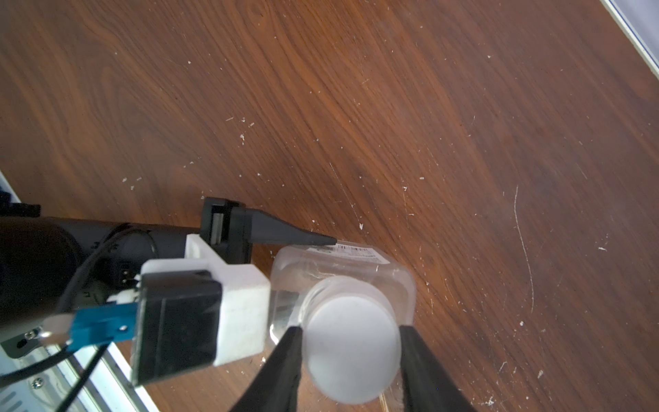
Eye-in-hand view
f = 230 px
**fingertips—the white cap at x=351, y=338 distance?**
0.009 meters

